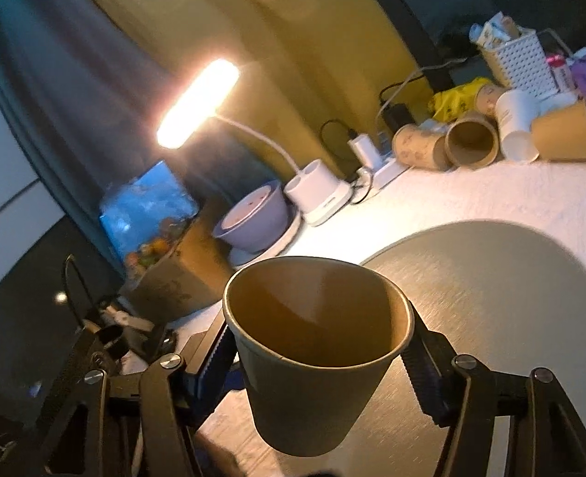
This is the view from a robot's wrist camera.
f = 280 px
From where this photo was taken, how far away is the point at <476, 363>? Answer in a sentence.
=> Measured from the camera, the point at <476, 363> is 6.5 cm away.
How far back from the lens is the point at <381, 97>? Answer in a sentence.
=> The camera sees the point at <381, 97> at a depth of 43.3 cm.
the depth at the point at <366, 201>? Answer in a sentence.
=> The depth of the point at <366, 201> is 45.5 cm.
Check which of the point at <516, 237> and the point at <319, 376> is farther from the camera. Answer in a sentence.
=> From the camera's viewpoint, the farther of the point at <516, 237> and the point at <319, 376> is the point at <516, 237>.
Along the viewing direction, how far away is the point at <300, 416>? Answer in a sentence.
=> In camera coordinates, the point at <300, 416> has a depth of 8.5 cm.
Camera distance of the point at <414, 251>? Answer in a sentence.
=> Along the camera's viewing axis, the point at <414, 251> is 29.4 cm out.
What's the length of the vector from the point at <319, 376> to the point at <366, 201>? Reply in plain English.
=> Straight-line distance, the point at <319, 376> to the point at <366, 201>: 41.4 cm.
